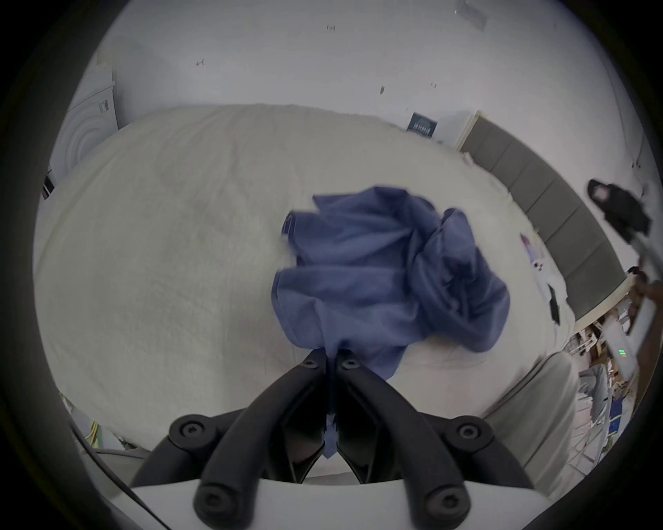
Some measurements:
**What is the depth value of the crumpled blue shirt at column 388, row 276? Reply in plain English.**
Its depth is about 21.8 centimetres.

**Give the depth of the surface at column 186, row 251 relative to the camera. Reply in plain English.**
It's about 19.6 centimetres away.

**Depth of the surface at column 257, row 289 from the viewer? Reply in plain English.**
The camera is 19.5 centimetres from the surface at column 257, row 289.

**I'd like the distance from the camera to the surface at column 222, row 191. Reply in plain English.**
Roughly 26.2 centimetres.

